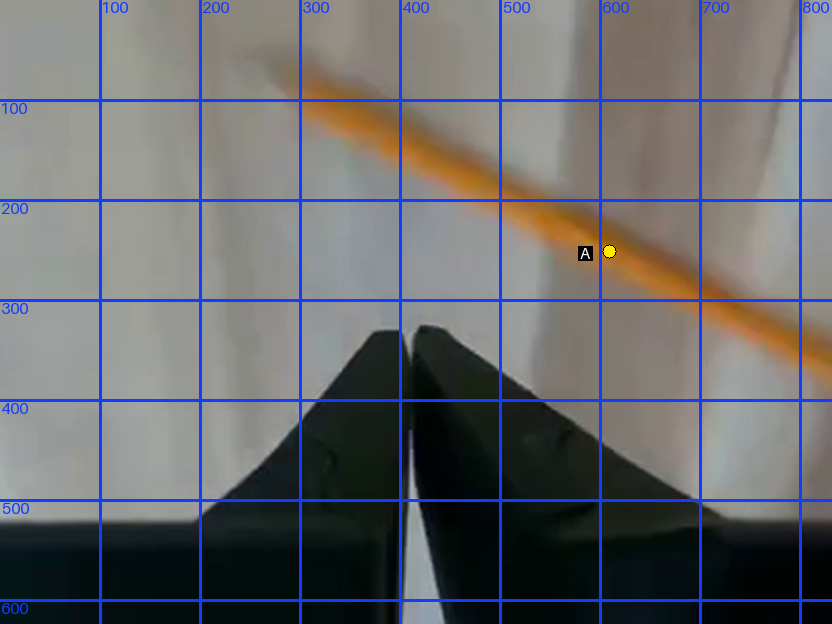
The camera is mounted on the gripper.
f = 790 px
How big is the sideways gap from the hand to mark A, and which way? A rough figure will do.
Right: 2 in.
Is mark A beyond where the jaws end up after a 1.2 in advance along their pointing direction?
Yes.
